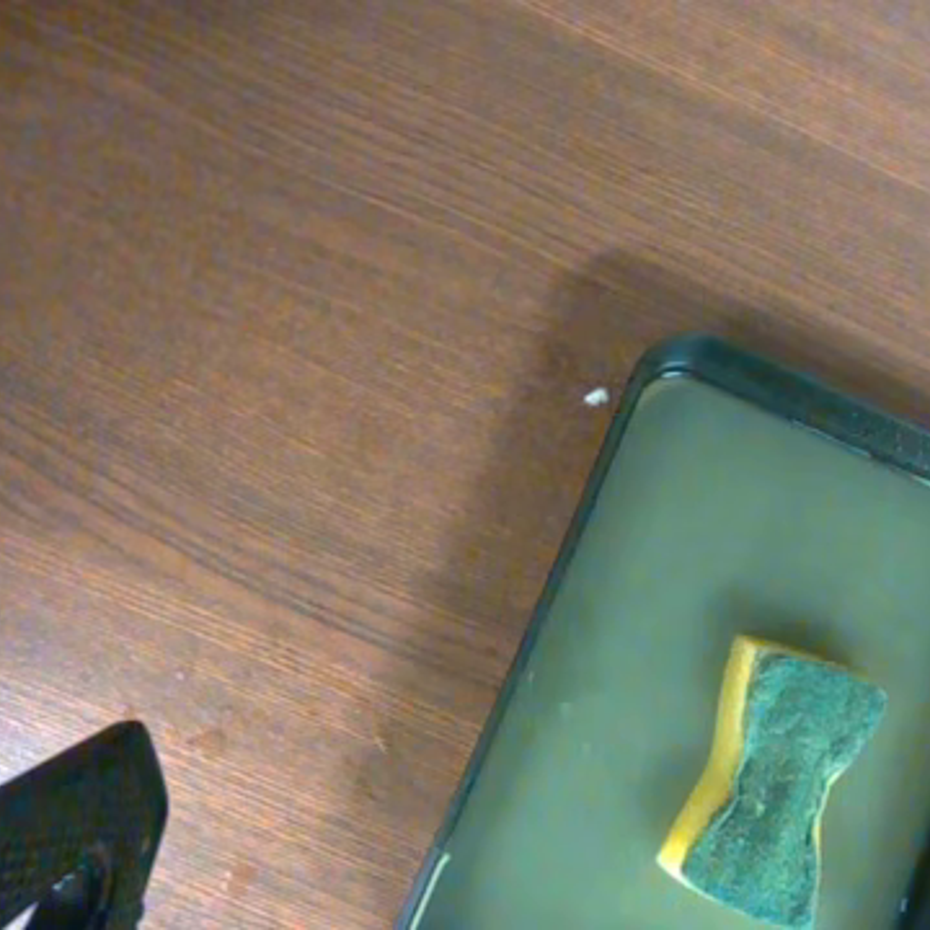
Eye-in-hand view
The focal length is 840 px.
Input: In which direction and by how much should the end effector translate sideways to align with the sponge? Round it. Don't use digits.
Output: right: five centimetres
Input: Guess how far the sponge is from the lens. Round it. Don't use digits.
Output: eighteen centimetres
